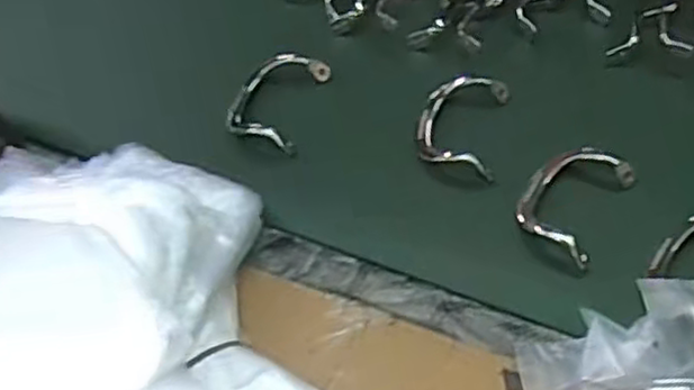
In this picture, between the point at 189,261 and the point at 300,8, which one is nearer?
the point at 189,261

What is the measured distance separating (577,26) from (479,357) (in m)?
0.34

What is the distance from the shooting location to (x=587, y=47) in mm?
692

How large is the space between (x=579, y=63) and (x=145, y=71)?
0.38 meters

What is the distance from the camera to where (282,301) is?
0.57 m

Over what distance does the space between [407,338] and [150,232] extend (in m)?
0.18

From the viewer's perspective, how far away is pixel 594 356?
1.596 feet

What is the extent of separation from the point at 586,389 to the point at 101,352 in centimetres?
28.3

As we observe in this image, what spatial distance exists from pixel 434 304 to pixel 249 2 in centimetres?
36.1

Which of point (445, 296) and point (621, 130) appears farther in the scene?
point (621, 130)

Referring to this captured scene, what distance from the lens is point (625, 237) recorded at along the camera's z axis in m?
0.65

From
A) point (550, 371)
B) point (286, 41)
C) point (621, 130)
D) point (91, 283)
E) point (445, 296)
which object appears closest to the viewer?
point (91, 283)

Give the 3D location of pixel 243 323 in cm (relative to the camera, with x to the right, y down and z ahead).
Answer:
(-7.0, 8.8, 56.2)

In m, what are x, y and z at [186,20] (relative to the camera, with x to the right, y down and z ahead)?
(-0.141, -0.155, 0.735)

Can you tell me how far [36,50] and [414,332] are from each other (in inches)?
14.71

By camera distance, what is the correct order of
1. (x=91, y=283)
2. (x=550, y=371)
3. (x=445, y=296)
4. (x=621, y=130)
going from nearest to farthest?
(x=91, y=283), (x=550, y=371), (x=445, y=296), (x=621, y=130)

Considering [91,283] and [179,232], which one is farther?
[179,232]

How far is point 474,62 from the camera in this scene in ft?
2.29

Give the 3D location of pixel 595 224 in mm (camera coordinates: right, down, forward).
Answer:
(212, 25, 659)

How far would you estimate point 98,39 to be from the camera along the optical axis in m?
0.69

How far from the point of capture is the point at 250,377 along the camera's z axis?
50.9cm

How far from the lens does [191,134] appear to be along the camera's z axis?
718mm

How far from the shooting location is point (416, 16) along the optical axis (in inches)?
28.49
